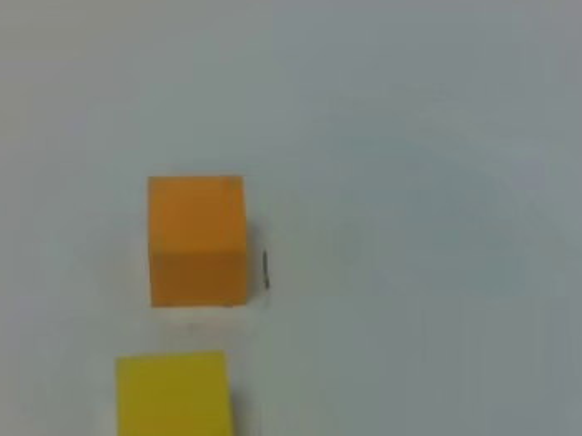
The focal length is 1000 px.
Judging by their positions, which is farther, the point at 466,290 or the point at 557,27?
the point at 557,27

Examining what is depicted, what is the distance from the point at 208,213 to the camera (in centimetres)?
40.4

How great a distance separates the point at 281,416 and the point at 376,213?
0.388ft

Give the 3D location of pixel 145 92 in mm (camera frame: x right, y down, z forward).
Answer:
(-72, -62, 503)

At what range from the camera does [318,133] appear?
0.496m

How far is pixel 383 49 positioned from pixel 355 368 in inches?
8.09

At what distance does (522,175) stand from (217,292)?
0.555 feet

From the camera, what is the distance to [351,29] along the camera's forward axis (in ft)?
1.812

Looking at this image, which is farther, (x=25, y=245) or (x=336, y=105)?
(x=336, y=105)

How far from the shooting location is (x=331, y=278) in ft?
1.430

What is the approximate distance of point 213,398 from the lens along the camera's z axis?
0.352 m

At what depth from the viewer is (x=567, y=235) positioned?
463 millimetres

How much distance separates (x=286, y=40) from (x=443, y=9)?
0.095 m

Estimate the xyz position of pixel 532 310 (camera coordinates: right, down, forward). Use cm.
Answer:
(10.5, 4.0, 43.1)

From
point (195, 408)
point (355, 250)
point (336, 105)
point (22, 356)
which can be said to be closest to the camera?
point (195, 408)

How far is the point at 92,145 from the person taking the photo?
0.475 m

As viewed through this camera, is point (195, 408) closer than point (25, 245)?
Yes

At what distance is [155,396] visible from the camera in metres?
0.350

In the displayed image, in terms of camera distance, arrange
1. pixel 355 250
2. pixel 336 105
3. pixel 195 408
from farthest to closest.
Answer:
1. pixel 336 105
2. pixel 355 250
3. pixel 195 408

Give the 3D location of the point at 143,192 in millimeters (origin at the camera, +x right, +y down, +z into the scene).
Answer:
(-67, -12, 460)

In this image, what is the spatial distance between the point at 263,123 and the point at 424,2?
0.457 ft

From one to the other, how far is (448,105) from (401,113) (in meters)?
0.026

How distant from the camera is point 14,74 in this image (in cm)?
50.1
